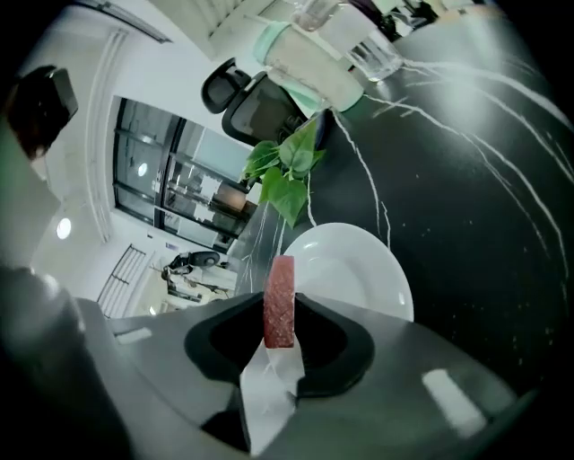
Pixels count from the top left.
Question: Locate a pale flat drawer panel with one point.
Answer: This image doesn't seem to have a pale flat drawer panel in it.

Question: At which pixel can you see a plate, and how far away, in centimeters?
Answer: (353, 269), 9.1 centimeters

